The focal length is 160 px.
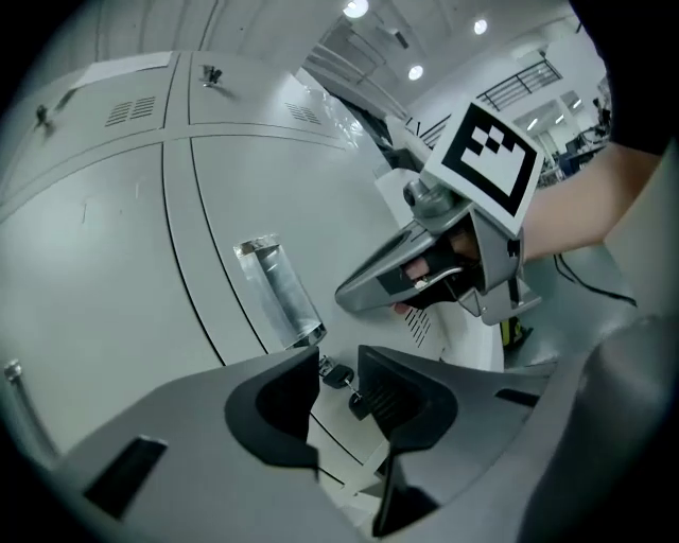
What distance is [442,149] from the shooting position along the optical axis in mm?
64

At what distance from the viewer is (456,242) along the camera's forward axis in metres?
0.088

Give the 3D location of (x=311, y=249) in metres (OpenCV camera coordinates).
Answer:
(-0.030, -0.021, 0.167)

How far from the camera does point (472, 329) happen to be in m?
0.313

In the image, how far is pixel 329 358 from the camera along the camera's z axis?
14.2 centimetres

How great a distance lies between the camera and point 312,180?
0.652 ft

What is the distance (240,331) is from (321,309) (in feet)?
0.248

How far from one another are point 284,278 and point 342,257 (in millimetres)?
74

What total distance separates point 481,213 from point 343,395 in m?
0.184

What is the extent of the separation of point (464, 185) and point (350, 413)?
210 mm

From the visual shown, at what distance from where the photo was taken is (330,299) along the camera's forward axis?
163mm

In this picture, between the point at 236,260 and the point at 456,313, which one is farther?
the point at 456,313

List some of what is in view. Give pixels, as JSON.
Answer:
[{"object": "key", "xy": [336, 372]}]

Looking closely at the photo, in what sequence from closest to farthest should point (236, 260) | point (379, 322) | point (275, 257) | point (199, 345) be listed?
point (199, 345) → point (236, 260) → point (275, 257) → point (379, 322)

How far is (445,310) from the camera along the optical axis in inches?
12.06

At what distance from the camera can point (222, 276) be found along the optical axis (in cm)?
11.1

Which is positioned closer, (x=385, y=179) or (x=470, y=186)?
(x=470, y=186)

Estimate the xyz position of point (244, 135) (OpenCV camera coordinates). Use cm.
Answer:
(-12.4, -17.5, 15.4)
